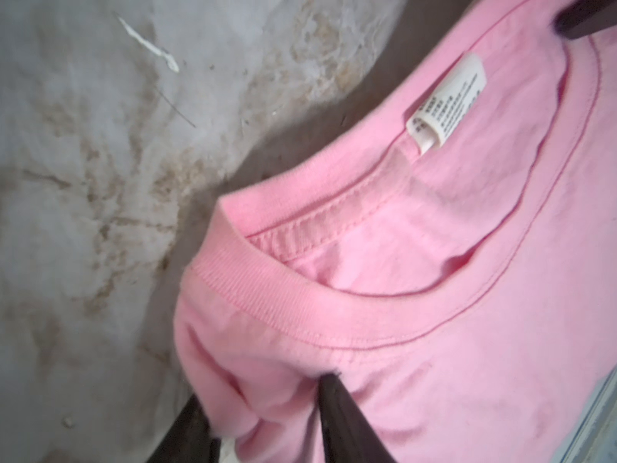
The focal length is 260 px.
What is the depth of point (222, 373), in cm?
8.0
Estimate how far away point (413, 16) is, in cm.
9.5
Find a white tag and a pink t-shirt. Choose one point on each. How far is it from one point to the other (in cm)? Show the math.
White tag: pixel (432, 124), depth: about 9.4 cm
Pink t-shirt: pixel (445, 275), depth: about 11.2 cm
Gap across the image: about 5.6 cm
Depth gap = 11.2 - 9.4 = 1.8 cm
Total distance = sqrt(gap across the image^2 + depth gap^2) = sqrt(5.6^2 + 1.8^2) = 5.9 cm
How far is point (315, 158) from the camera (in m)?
0.088
